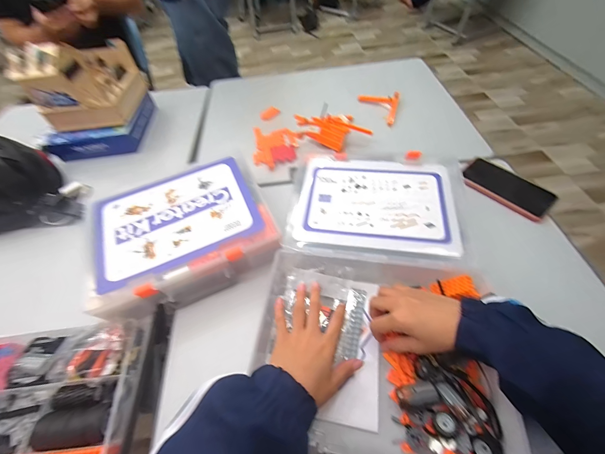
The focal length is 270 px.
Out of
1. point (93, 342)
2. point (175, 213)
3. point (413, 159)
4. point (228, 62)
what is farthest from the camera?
point (228, 62)

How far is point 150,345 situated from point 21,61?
64.4cm

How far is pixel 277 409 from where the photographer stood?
0.850ft

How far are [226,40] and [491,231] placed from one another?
100.1 centimetres

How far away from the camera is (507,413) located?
316mm

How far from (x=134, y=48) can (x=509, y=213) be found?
4.947 feet

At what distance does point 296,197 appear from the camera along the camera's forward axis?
50.3 cm

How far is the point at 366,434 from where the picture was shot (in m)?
0.347

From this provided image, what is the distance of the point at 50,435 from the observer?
0.330m

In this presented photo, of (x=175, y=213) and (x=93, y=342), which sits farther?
(x=175, y=213)

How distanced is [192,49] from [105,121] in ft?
1.541

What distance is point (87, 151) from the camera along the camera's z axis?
25.83 inches

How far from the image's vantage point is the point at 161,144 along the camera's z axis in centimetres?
70.1

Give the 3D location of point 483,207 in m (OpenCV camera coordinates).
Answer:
(0.355, -0.039, 0.537)

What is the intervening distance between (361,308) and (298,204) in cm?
20.7

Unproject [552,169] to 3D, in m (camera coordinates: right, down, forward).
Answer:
(1.259, -0.293, 1.381)

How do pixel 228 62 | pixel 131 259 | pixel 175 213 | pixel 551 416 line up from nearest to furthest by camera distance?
1. pixel 551 416
2. pixel 131 259
3. pixel 175 213
4. pixel 228 62

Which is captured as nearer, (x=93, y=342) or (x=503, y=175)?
(x=93, y=342)

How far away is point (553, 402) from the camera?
0.275 meters

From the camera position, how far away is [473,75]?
215.5 centimetres

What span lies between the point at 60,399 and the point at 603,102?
248.0cm

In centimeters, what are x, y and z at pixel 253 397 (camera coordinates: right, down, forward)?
(-4.8, 16.5, 26.4)

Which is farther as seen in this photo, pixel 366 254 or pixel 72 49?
pixel 72 49
